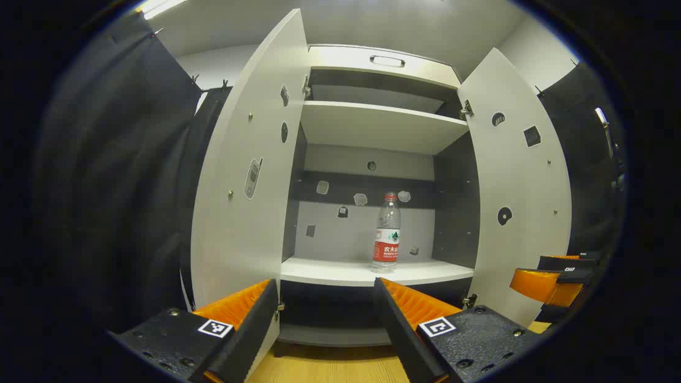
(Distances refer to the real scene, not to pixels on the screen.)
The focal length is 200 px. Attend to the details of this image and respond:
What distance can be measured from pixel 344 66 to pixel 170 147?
0.86m

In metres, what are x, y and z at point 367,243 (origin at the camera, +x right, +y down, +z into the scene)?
(0.092, 0.203, 0.647)

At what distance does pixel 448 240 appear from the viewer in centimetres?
55.1

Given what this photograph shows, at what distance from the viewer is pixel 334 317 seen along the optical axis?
0.50 metres

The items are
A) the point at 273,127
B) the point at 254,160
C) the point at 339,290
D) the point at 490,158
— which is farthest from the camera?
the point at 339,290

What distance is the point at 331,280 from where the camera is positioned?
0.36 m

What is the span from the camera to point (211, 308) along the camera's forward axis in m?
0.08

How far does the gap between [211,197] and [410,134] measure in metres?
0.57

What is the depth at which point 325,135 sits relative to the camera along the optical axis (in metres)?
0.62

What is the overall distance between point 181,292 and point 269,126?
1040mm

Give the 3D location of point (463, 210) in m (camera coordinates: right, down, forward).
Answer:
(0.360, 0.065, 0.492)

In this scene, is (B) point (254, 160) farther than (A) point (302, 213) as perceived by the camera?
No

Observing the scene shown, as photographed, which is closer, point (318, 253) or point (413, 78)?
point (413, 78)

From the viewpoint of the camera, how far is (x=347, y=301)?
1.969ft

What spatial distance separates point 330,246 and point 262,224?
42.2 centimetres

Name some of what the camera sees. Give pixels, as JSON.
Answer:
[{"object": "water bottle", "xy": [387, 233]}]

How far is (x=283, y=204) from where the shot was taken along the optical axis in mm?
349

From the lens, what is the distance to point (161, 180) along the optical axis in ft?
1.97
